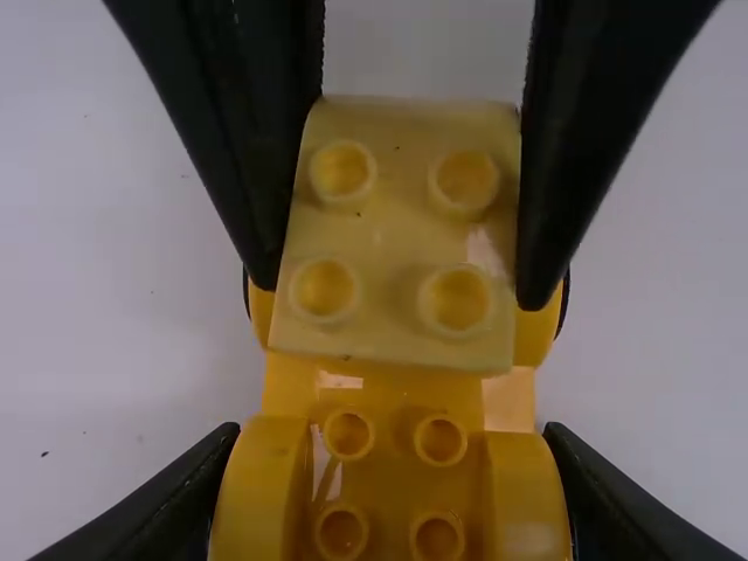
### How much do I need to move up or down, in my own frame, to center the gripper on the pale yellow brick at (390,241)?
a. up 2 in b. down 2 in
a

